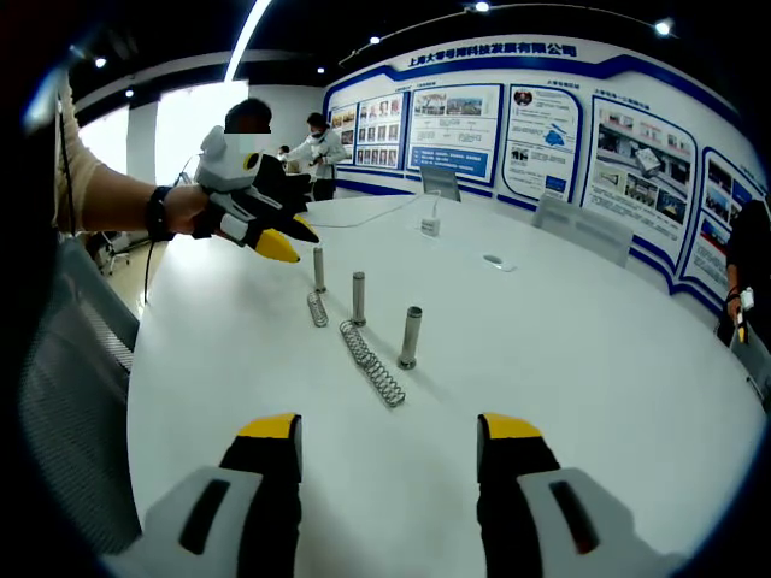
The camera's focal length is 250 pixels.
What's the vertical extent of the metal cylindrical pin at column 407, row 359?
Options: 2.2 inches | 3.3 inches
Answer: 2.2 inches
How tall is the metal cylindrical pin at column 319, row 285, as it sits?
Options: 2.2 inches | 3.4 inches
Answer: 2.2 inches
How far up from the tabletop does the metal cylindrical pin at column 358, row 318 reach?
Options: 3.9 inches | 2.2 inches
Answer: 2.2 inches
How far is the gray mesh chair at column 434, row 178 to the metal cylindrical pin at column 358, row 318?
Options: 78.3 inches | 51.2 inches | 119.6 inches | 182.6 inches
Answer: 78.3 inches
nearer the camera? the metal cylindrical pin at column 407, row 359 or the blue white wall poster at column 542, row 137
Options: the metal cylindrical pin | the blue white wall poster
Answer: the metal cylindrical pin
